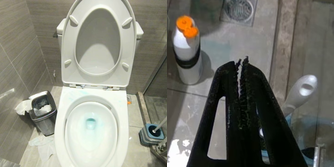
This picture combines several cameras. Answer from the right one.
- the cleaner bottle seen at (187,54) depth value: 621 mm
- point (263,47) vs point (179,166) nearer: point (179,166)
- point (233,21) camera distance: 887 mm
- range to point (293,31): 851 mm
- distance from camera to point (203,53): 840 mm
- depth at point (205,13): 880 mm
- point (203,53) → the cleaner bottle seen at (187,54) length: 220 mm
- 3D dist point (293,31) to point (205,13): 261 mm
